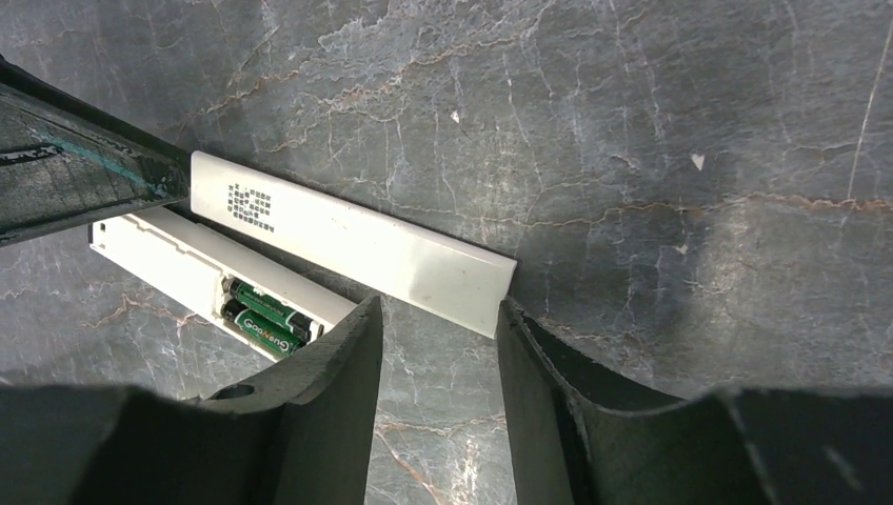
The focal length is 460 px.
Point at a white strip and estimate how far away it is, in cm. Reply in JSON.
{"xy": [422, 267], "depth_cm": 15.9}
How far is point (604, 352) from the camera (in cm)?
14.2
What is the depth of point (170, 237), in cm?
19.2
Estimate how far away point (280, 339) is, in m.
0.173
